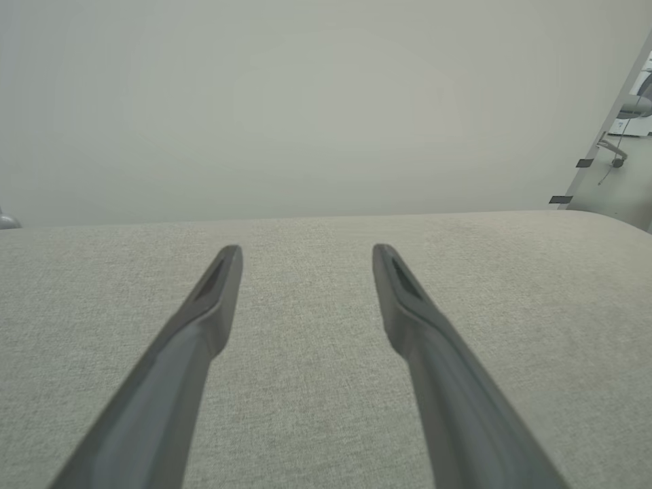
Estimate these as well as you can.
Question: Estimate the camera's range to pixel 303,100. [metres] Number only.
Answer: 0.543

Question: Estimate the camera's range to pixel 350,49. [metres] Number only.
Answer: 0.516

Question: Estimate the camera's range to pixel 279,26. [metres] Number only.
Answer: 0.471

